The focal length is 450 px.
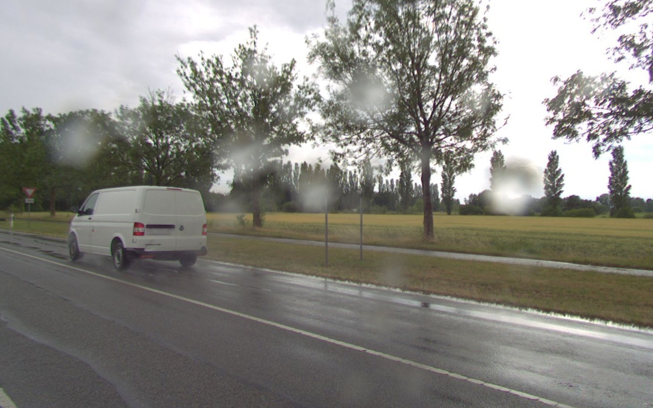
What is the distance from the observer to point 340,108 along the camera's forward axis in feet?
68.8

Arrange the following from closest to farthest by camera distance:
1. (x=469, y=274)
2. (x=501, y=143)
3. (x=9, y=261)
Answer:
(x=469, y=274)
(x=9, y=261)
(x=501, y=143)

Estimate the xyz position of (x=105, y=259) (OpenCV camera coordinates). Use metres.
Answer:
(-5.19, 1.28, 10.88)

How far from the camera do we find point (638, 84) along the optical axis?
473 inches

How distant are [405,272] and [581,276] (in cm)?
417

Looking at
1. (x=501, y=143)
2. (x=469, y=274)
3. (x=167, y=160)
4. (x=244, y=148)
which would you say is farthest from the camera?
(x=167, y=160)

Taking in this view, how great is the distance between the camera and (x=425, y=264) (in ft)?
42.3

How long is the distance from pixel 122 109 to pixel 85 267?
30.7 metres

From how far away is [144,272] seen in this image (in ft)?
30.4

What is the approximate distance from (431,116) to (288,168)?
11.7m

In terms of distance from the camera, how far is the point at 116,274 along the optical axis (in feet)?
32.8

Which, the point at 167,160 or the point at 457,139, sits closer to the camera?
the point at 457,139

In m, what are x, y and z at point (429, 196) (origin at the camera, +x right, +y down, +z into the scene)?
(4.67, -0.34, 20.01)

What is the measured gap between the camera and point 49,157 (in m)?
46.7

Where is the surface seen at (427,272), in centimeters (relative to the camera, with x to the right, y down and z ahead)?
(263, 174, 1150)

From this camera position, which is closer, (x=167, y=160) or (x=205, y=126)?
(x=205, y=126)

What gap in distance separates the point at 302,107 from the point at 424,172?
11.9 metres

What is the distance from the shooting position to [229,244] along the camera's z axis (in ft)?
34.1

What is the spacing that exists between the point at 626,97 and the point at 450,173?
372 inches

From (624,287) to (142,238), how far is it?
10.1 metres

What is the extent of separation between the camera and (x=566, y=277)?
1029cm

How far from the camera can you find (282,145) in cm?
2783

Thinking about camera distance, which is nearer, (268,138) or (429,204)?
(429,204)
